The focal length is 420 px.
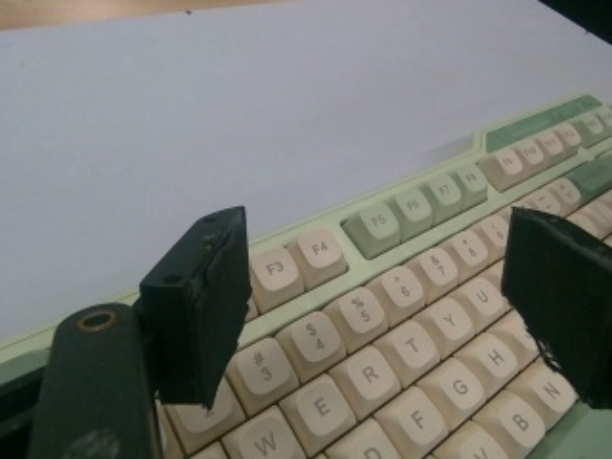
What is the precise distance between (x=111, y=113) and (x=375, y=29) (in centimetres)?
22.8

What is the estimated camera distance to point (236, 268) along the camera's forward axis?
9.3 cm

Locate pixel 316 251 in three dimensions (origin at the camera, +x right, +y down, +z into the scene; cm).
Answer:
(0.4, 0.8, 14.9)

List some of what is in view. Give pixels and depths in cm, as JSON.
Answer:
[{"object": "keyboard", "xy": [463, 249], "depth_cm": 16.3}]

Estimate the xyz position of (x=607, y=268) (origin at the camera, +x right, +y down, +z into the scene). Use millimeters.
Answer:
(52, 7, 68)

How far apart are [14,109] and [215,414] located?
205 mm

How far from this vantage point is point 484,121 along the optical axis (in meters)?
0.287

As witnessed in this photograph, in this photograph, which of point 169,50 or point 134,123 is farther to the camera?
point 169,50

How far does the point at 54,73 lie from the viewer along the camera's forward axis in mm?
252

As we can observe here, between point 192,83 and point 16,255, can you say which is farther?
point 192,83

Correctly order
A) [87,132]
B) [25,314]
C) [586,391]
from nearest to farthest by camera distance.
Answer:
[586,391] < [25,314] < [87,132]

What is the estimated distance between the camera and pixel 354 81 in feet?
0.967

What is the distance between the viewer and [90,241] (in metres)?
0.184

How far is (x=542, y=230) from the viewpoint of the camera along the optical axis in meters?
0.086

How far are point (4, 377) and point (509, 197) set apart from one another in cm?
19.9

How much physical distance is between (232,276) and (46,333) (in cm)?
7.5

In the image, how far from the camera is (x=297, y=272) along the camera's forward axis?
0.143 meters

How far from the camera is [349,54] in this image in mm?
316
